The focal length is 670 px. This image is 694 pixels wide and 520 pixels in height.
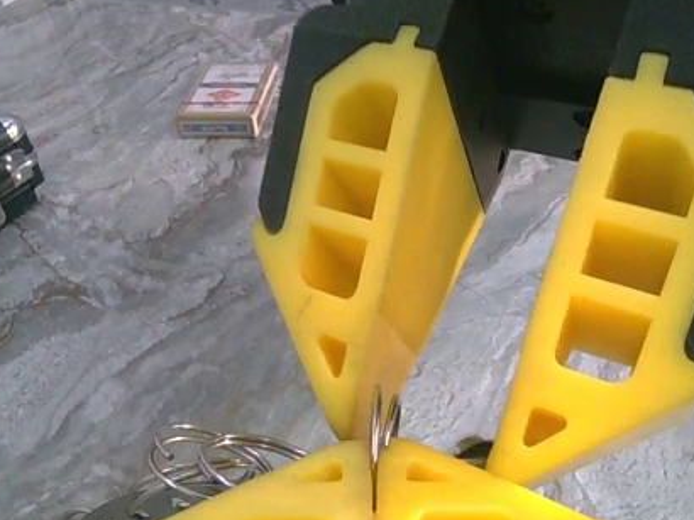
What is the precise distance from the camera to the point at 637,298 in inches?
3.41

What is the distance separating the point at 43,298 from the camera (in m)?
0.371

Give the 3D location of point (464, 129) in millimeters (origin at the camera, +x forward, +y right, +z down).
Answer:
(122, 22, -24)

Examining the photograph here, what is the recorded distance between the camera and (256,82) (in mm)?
506

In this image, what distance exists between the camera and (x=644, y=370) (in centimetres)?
8.6

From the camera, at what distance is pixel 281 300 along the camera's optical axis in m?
0.109

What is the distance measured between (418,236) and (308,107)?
0.092 feet

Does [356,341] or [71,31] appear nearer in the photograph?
[356,341]

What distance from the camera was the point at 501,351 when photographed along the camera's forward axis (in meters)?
0.323

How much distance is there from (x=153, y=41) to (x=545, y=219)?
0.418 metres

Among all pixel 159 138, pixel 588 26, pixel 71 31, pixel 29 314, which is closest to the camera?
pixel 588 26

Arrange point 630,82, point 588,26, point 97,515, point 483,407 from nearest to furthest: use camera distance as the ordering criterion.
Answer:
point 630,82 < point 588,26 < point 97,515 < point 483,407

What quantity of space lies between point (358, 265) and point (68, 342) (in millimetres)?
279

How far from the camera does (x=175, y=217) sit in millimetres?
418

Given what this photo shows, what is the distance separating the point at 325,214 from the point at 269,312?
0.829ft

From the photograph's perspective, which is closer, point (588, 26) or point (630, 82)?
point (630, 82)

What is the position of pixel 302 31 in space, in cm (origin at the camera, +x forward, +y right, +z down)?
(10.9, -0.7, -3.8)

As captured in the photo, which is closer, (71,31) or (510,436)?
(510,436)

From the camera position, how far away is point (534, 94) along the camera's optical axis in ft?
0.435

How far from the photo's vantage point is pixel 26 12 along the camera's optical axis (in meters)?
0.698

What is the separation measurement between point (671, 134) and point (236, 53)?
548 mm

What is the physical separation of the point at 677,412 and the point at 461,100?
0.200ft

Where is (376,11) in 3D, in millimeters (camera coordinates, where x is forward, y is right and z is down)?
(106, 5, -40)
